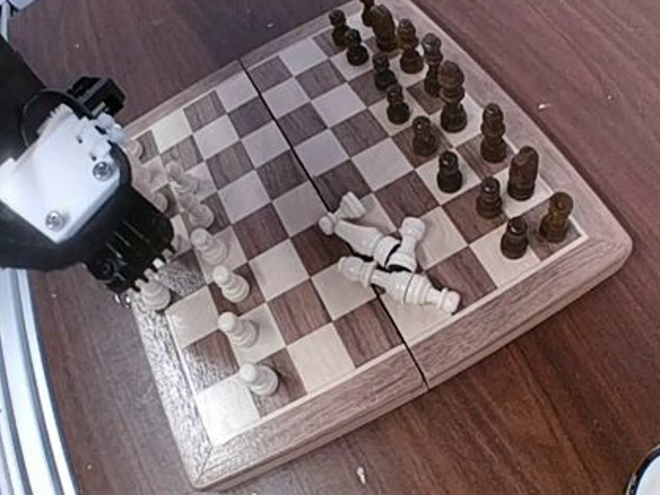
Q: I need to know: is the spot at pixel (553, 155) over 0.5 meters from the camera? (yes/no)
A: No.
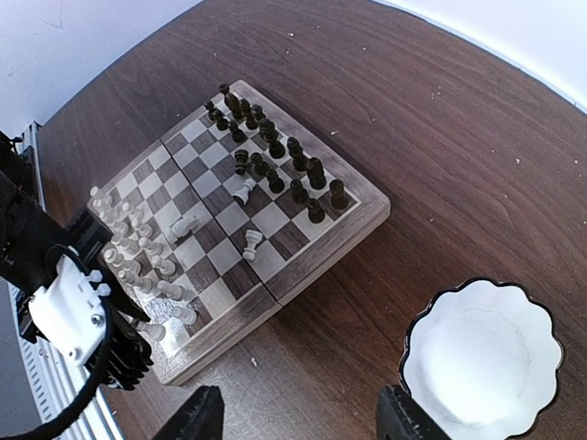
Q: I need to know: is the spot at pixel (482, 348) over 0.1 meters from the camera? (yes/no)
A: Yes.
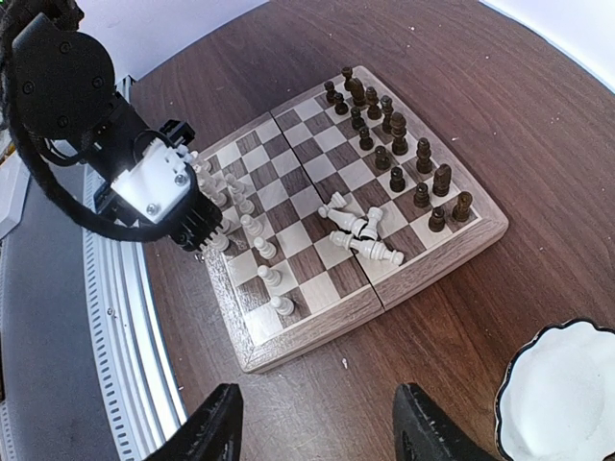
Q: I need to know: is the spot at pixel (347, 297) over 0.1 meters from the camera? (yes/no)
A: Yes.
